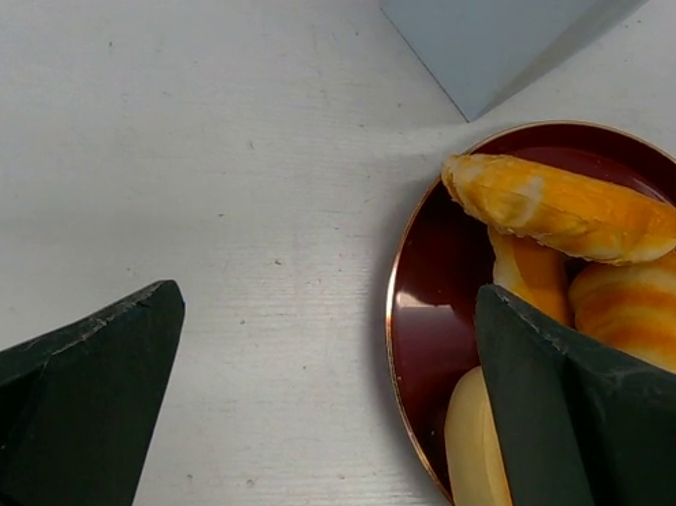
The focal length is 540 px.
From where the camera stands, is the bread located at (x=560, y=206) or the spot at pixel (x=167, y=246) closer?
bread located at (x=560, y=206)
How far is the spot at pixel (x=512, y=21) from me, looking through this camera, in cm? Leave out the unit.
30.5
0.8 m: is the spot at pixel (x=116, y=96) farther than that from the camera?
No
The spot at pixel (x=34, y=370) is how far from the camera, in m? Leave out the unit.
0.084
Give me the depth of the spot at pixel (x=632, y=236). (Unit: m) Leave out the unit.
0.260
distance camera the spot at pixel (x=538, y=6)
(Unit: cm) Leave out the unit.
28.4
